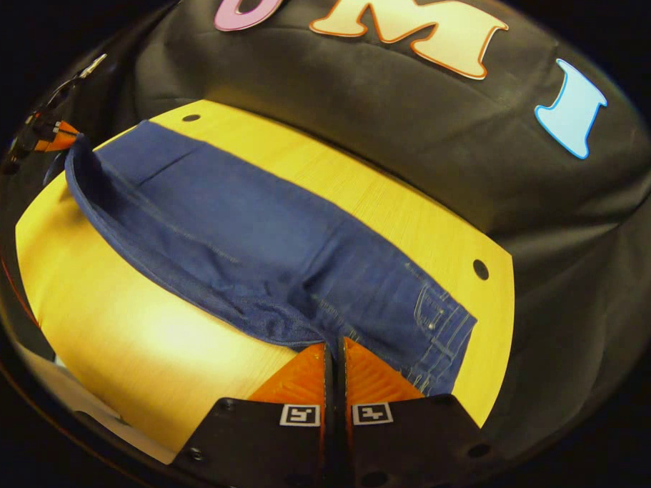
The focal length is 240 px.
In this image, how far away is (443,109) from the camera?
0.866ft

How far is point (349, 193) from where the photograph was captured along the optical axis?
403 millimetres

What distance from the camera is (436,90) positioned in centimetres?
24.0

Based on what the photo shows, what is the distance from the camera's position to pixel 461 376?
24.6 centimetres

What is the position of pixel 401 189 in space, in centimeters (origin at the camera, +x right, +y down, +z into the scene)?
(16.0, -13.0, 45.2)

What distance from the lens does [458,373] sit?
24.6cm

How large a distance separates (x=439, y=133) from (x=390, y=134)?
9.4 centimetres

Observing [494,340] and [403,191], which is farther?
[403,191]

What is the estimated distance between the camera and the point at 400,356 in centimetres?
24.8

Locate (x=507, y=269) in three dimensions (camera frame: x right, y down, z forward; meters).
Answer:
(0.435, 0.068, 0.418)

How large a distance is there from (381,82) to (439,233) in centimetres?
33.2

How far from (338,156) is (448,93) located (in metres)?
0.274

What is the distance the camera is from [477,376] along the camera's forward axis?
0.819 ft

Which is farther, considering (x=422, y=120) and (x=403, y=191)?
(x=403, y=191)

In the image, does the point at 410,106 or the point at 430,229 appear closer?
the point at 410,106

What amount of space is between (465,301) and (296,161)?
426 millimetres

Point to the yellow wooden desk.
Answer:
[140,339]

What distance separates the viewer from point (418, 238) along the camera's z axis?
1.271 feet
